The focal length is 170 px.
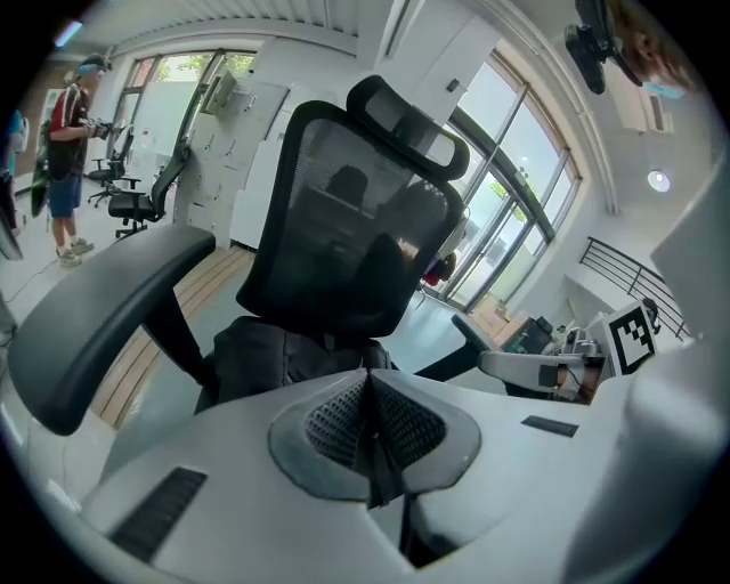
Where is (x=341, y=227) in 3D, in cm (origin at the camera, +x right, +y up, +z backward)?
(-6.0, 14.5, -40.4)

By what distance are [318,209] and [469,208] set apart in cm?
275.8

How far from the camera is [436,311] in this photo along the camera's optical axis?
2605mm

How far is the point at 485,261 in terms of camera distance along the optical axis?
2806 mm

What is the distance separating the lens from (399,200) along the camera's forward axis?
419 millimetres

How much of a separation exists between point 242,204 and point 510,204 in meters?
3.834

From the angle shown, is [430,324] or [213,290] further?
[430,324]

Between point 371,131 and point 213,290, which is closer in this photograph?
point 371,131

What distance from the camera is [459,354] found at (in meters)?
0.372

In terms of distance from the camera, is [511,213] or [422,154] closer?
[422,154]

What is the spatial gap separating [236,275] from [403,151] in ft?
4.874

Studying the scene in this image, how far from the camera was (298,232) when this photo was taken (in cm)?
37.9

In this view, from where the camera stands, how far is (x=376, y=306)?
1.679ft

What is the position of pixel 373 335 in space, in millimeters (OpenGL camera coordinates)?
(25, -170, -583)

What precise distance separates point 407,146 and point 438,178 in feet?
0.404

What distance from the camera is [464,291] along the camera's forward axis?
3094 mm

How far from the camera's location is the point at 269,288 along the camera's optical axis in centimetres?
40.4
